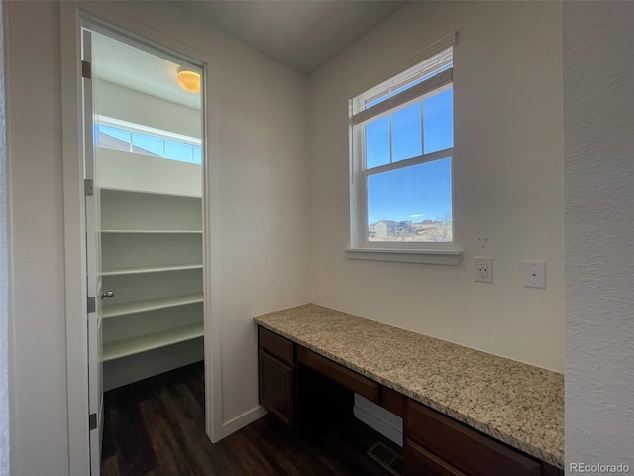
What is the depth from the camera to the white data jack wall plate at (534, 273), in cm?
121.3
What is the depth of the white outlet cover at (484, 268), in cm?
136.9
